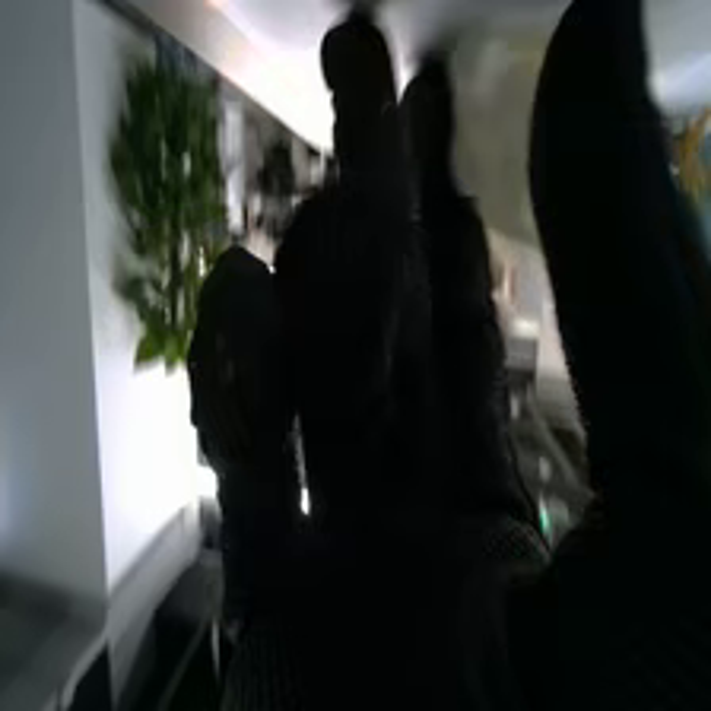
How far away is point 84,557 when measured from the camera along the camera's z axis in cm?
218.4

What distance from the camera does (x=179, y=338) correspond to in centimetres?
237.2

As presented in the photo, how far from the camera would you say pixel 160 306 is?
7.583 ft

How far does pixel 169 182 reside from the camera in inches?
84.63

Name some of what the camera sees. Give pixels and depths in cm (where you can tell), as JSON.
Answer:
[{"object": "green leafy plant", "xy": [166, 198], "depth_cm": 215.6}, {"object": "pale wall", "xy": [39, 318]}]

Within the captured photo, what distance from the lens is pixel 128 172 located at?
83.15 inches
